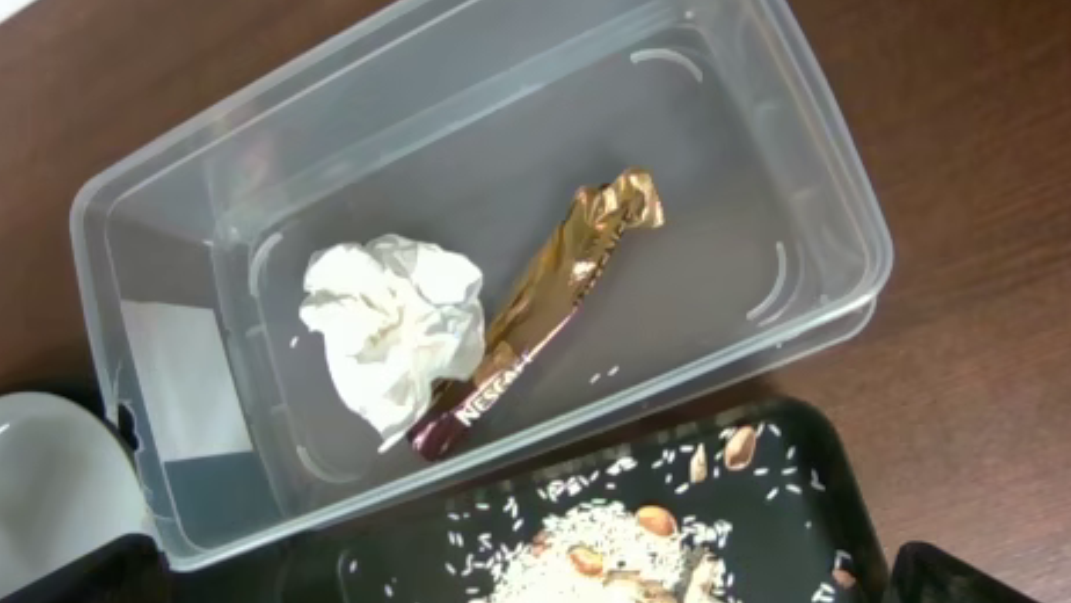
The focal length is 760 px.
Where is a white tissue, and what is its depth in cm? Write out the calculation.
Location: (392, 307)
Endpoints: (328, 362), (479, 287)
Size in pixels = √((479 - 328)² + (362 - 287)²) = 169 px
Physical size ≈ 8.1 cm
Depth = focal length × physical size / size in pixels = 760 × 8.1 / 169 = 36.4 cm
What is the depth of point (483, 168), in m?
0.402
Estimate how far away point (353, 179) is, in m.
0.422
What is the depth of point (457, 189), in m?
0.404
